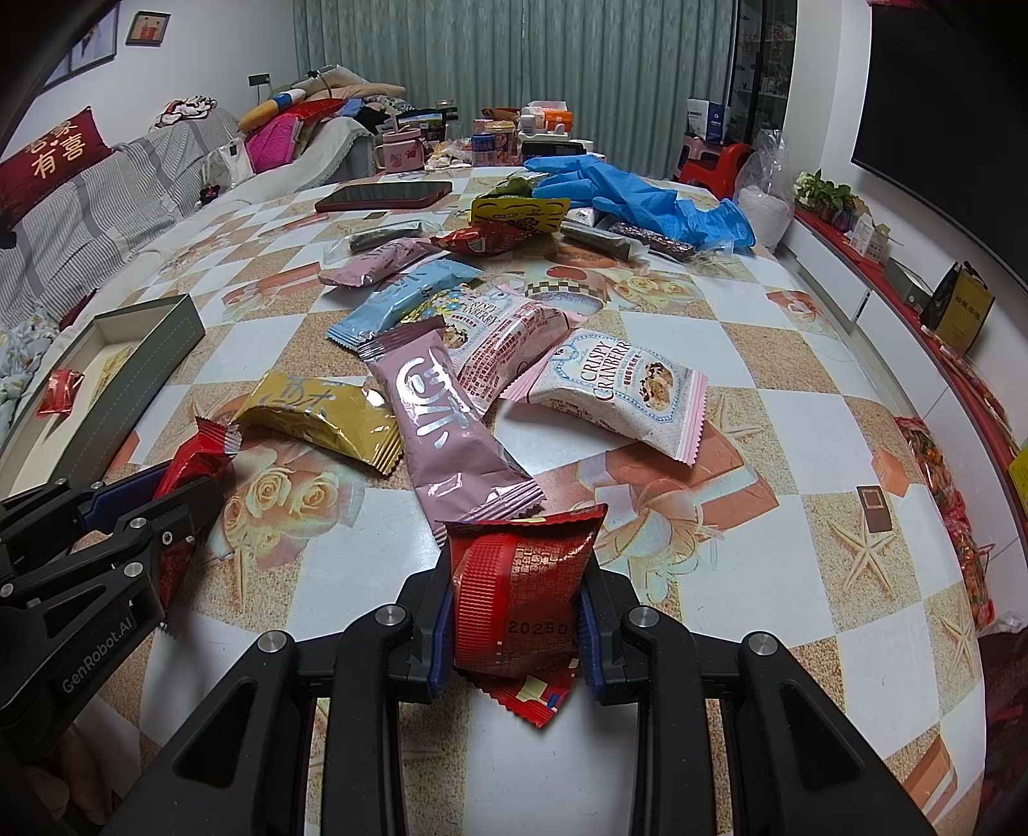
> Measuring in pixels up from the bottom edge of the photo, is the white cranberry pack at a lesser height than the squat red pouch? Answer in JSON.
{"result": "no"}
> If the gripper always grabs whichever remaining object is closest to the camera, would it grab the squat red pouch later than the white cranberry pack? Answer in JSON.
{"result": "no"}
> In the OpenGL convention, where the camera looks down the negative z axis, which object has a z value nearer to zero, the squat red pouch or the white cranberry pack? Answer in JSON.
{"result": "the squat red pouch"}
